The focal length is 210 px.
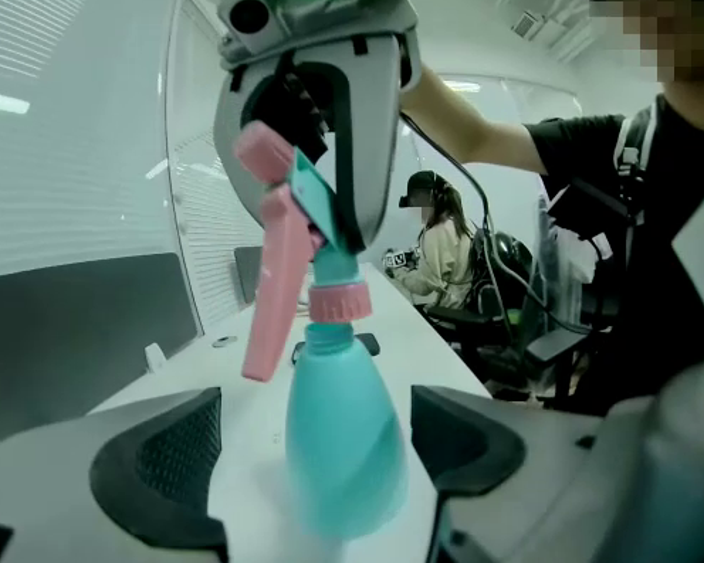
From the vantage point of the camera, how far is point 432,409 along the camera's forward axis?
0.229 ft

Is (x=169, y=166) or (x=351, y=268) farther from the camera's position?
(x=169, y=166)

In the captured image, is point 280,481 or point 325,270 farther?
point 280,481

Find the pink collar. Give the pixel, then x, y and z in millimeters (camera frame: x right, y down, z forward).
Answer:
(337, 302), at (-6, 8, 82)

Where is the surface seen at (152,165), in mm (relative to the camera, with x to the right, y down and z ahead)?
(-549, -339, 404)

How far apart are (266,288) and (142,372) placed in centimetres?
51.0

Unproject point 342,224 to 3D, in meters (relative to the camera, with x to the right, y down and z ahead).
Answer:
(-0.004, -0.023, 0.086)

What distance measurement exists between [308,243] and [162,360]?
1.725 ft

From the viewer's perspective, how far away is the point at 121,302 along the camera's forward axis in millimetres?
277

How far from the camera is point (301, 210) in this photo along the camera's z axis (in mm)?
68

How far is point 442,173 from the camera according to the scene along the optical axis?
160.6 centimetres

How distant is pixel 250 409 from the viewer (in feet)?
0.769

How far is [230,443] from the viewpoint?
0.580 feet

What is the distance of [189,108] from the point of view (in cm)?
54.6

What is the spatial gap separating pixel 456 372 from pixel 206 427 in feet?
0.974

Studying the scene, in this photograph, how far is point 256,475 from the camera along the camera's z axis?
141 millimetres

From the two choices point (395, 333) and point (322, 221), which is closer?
point (322, 221)

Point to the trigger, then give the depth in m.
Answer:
(270, 297), 0.058 m

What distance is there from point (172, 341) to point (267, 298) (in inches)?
21.81
